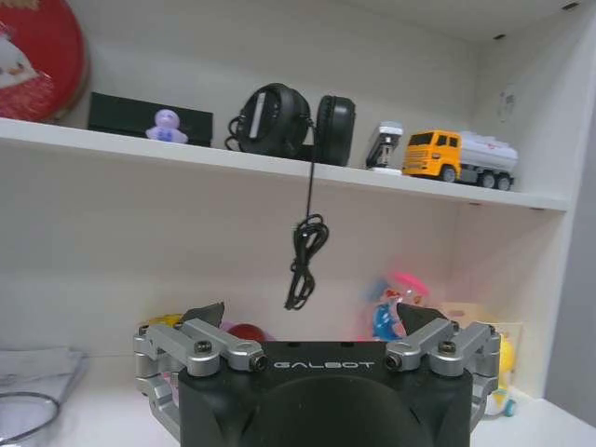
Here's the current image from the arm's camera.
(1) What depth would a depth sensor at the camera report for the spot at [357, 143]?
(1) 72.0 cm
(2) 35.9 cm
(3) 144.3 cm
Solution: (1) 72.0 cm
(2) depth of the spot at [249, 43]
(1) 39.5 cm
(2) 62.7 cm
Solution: (2) 62.7 cm
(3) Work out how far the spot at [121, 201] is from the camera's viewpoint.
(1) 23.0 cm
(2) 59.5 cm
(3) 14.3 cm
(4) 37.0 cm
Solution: (2) 59.5 cm
